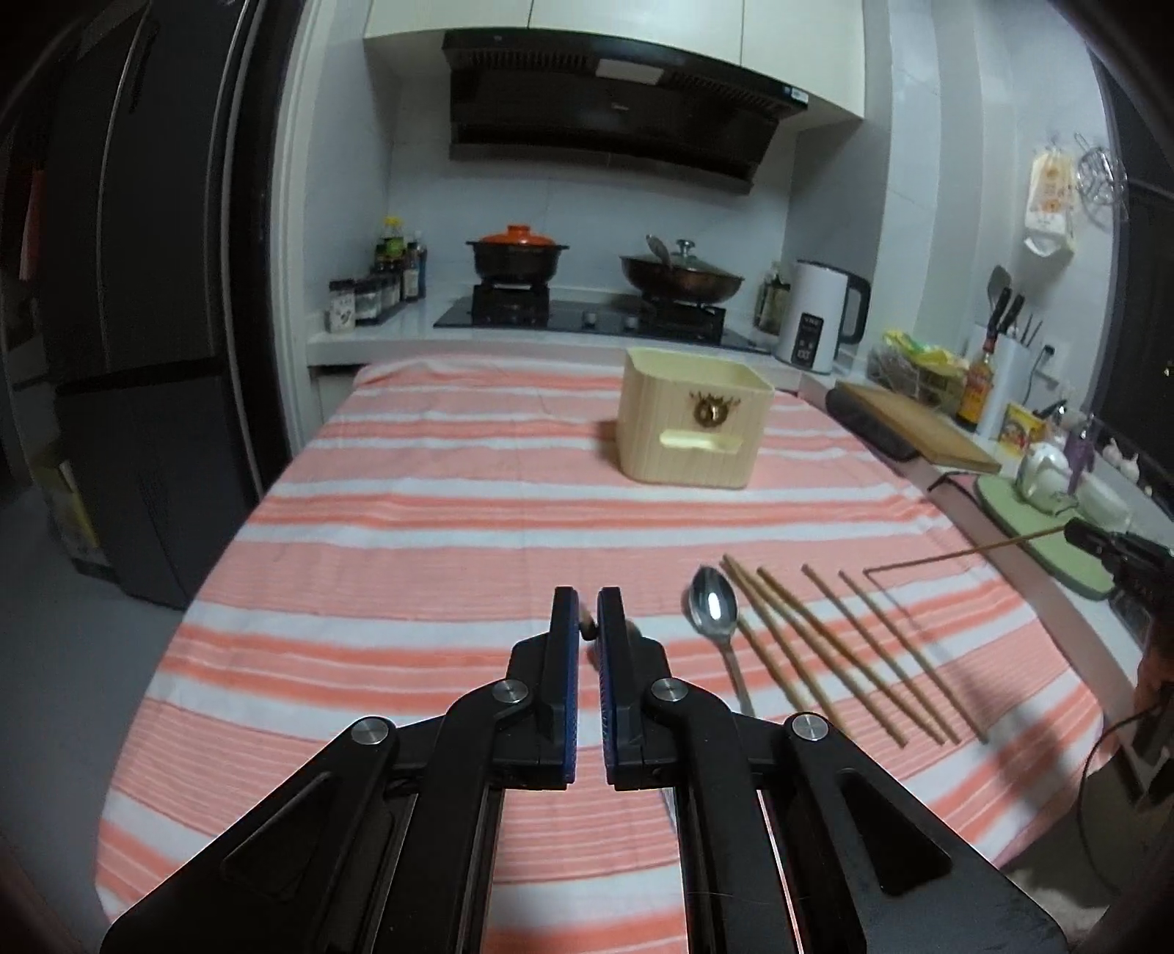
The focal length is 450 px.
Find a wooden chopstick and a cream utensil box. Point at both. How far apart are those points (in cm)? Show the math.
Wooden chopstick: at (845, 577), depth ≈ 38.8 cm
Cream utensil box: at (690, 422), depth ≈ 47.4 cm
Offset across the image ≈ 21.4 cm
Depth offset = 47.4 - 38.8 = 8.6 cm
Straight-line distance = √(offset across the image² + depth offset²) = √(21.4² + 8.6²) = 23.1 cm
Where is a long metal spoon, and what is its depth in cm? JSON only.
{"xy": [711, 601], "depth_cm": 33.0}
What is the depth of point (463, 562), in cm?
36.5
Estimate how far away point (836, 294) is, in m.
0.801
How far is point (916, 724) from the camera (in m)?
0.239
